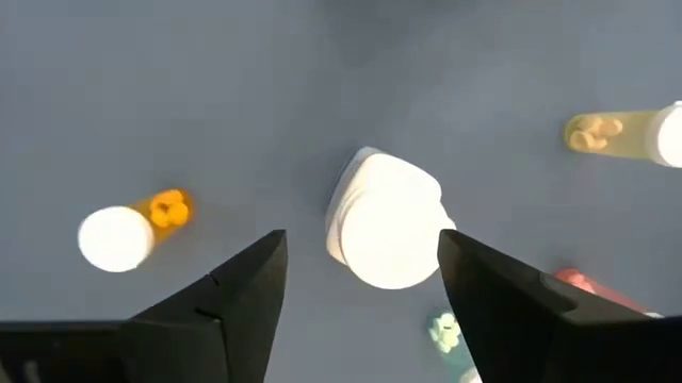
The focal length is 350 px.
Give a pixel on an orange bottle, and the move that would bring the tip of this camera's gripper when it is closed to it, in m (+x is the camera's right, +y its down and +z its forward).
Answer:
(129, 230), offset (-0.093, -0.004, 0.030)

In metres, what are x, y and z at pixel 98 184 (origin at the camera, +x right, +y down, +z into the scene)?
(-0.135, -0.006, 0.197)

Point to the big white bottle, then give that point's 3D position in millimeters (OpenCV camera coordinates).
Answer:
(389, 217), at (19, 8, 118)

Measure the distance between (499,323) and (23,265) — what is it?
258 millimetres

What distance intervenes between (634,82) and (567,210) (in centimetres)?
7.8

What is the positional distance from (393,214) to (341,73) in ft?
0.332

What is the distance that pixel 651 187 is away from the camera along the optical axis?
0.201 m

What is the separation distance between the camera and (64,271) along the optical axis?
8.15 inches

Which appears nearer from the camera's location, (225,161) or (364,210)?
(364,210)

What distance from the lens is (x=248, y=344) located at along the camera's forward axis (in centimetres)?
7.0

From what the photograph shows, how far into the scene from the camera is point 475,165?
0.198 metres

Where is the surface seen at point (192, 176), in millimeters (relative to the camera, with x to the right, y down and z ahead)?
(-81, -10, 197)

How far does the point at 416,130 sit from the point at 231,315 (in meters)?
0.158

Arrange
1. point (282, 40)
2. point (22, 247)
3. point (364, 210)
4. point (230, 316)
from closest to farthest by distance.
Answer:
point (230, 316) → point (364, 210) → point (282, 40) → point (22, 247)

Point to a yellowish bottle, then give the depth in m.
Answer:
(617,134), 0.164 m

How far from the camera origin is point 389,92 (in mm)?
189

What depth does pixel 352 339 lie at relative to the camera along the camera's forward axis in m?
0.219

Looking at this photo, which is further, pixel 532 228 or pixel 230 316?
pixel 532 228

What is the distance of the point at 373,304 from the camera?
8.43 inches

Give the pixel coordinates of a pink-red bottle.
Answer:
[582, 282]

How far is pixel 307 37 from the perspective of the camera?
18.3 cm
